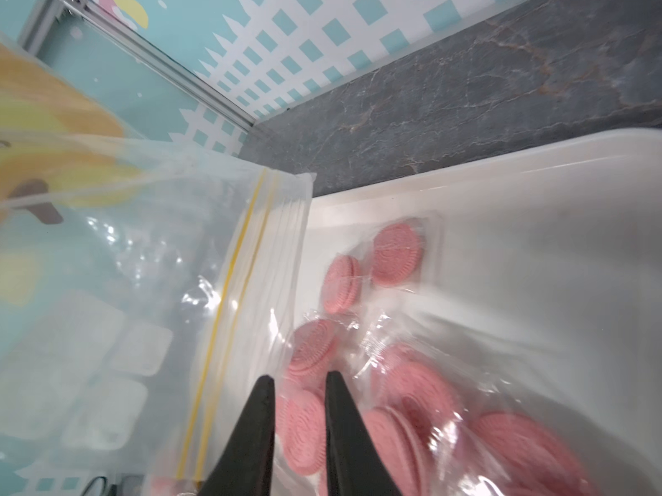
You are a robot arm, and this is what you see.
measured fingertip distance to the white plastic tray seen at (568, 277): 0.132 metres
